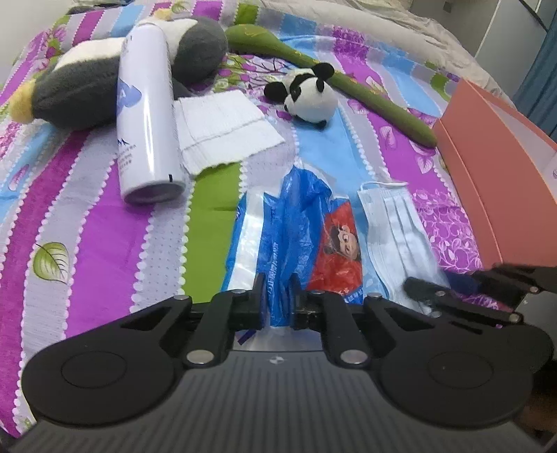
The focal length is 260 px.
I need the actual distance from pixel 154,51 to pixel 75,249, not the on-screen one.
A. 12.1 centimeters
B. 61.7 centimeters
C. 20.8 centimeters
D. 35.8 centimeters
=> C
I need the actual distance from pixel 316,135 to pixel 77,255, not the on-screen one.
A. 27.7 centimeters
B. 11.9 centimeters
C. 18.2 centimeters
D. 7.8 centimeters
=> A
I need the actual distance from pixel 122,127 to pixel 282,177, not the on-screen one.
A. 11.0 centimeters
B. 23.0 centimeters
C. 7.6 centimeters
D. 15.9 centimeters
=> D
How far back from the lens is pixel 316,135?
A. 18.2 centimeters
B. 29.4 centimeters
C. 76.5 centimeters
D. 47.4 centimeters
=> B
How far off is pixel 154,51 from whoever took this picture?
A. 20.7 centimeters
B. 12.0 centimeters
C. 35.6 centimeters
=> A
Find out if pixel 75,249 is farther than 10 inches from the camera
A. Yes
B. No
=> B
